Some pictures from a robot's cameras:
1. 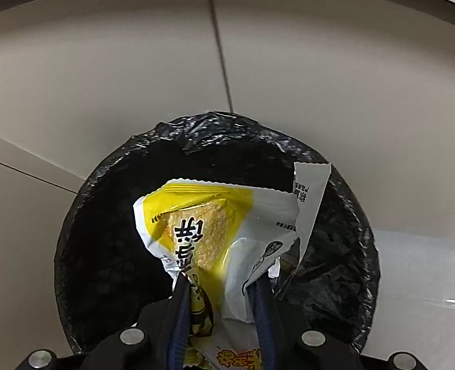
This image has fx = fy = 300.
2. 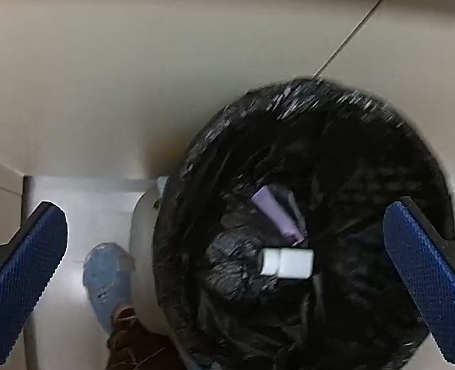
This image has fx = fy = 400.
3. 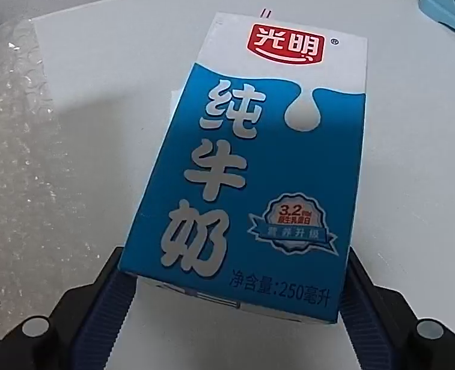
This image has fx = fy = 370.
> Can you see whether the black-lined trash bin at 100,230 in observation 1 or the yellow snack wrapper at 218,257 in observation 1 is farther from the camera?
The black-lined trash bin, it's more distant.
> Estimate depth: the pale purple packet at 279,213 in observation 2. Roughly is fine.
22 in, roughly.
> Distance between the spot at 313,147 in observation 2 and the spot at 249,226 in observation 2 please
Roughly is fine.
Straight line: 7 in.
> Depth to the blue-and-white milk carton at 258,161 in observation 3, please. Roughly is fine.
It's about 4 in away.
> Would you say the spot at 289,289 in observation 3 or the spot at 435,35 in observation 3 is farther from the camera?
I think the spot at 435,35 in observation 3.
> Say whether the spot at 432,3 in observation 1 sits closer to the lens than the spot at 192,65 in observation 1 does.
yes
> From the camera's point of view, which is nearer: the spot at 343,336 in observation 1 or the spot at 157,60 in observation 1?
The spot at 157,60 in observation 1 is the nearer one.
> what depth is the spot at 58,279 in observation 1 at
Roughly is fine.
Around 9 in.
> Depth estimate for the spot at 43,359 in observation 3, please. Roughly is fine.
I'd estimate 3 in.
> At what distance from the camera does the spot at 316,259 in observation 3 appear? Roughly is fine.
Looks like 4 in.
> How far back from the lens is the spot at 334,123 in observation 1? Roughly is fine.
The camera is 9 in from the spot at 334,123 in observation 1.
